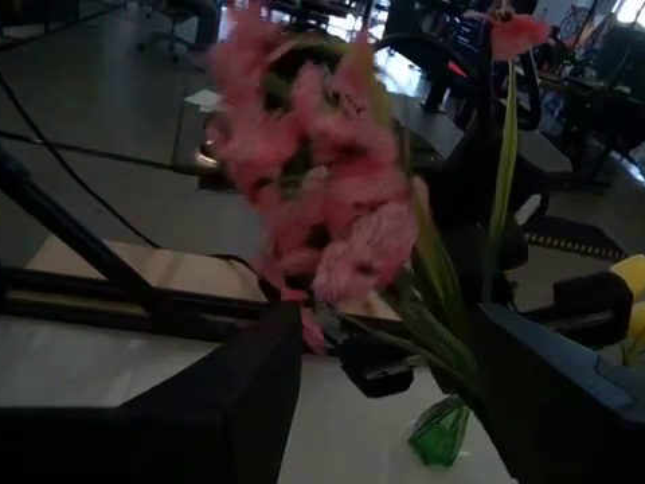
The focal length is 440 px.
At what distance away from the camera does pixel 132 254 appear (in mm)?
693

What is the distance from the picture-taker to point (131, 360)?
0.54 meters

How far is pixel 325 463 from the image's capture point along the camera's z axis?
49.2 centimetres

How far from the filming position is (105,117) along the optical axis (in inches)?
113.83

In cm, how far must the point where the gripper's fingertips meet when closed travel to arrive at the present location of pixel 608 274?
21.8

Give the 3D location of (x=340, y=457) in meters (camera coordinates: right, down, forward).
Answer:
(0.022, 0.250, 0.502)

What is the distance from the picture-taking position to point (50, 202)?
0.46 meters

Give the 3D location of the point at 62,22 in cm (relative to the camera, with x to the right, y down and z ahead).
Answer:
(-220.8, -187.2, 385.2)

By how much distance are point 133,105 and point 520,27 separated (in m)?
3.37

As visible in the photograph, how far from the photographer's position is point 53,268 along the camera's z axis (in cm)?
61.7

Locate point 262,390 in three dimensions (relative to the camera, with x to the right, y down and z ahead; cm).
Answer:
(-1.0, 2.5, 7.4)

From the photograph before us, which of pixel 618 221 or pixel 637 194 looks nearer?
pixel 618 221

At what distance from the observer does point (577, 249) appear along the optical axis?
3061mm

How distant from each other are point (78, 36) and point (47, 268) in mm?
4223

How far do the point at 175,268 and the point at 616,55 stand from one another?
16.083 feet

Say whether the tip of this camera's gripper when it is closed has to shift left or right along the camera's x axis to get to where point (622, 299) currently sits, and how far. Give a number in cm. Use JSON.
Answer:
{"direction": "right", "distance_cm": 16.6}

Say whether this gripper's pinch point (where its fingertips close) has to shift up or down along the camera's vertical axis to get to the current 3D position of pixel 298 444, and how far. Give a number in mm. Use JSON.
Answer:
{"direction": "down", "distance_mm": 215}

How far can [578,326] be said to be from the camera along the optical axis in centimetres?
27.3

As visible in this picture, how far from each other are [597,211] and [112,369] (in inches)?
167.30

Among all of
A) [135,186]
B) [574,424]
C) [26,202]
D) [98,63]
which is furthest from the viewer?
[98,63]

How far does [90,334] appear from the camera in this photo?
22.02 inches

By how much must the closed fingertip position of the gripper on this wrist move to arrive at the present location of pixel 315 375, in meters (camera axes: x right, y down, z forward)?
(-0.026, 0.161, 0.482)

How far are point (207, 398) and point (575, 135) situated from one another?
5002 millimetres

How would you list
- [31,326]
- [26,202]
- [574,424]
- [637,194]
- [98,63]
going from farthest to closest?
[637,194]
[98,63]
[31,326]
[26,202]
[574,424]

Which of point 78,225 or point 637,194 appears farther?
point 637,194

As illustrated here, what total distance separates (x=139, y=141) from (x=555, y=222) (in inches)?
120.98
